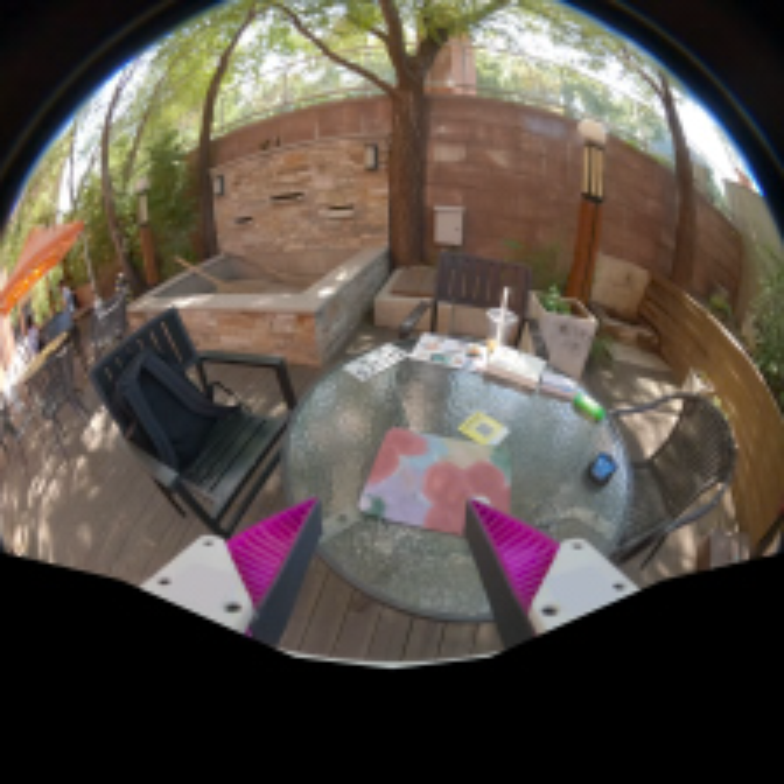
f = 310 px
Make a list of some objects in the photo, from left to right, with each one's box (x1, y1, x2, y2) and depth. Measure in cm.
1. black metal chair: [91, 308, 298, 536], 92.8 cm
2. black backpack: [112, 350, 242, 469], 81.8 cm
3. floral placemat: [360, 427, 511, 536], 51.8 cm
4. black metal chair: [399, 252, 532, 346], 141.6 cm
5. yellow sticky note: [458, 413, 508, 444], 62.5 cm
6. plastic cup with straw: [486, 287, 508, 354], 82.4 cm
7. white planter: [528, 290, 598, 382], 177.5 cm
8. green object: [574, 392, 606, 424], 66.2 cm

